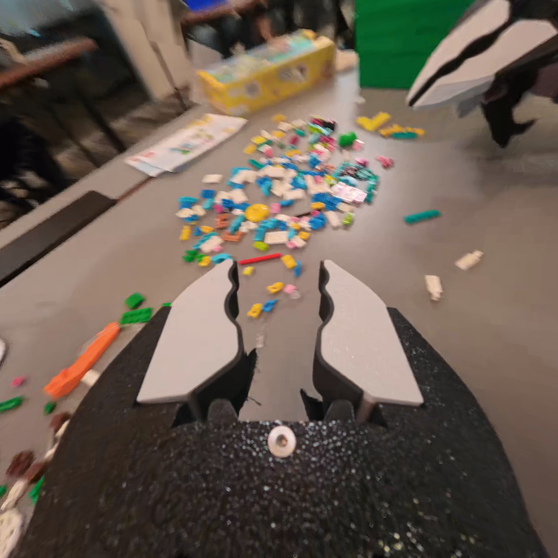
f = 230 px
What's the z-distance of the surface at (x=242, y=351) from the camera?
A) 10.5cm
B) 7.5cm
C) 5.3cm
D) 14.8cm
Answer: B
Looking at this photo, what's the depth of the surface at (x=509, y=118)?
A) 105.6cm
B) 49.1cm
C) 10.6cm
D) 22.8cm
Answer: D
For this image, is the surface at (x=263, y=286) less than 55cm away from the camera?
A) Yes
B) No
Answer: A
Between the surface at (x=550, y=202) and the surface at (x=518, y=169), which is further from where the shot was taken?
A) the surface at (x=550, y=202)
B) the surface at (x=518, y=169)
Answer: B
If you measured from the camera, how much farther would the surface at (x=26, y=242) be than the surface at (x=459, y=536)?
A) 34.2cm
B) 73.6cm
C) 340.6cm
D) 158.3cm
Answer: A
